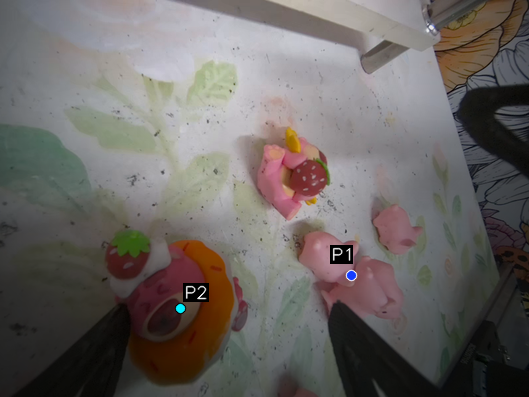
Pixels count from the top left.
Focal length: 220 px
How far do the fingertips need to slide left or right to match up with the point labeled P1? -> I'd say 8.9 centimetres to the right.
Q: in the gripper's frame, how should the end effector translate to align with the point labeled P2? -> Correction is 1.9 centimetres to the left and 1.1 centimetres up.
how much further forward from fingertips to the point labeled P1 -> 5.7 centimetres forward.
